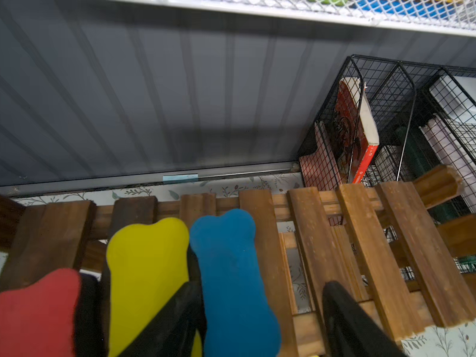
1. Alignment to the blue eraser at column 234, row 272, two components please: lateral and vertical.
The offset is 1.1 cm to the left and 0.6 cm up.
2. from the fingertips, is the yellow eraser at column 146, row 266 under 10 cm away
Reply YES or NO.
YES
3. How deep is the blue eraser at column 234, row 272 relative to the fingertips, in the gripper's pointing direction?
Roughly 0.6 cm.
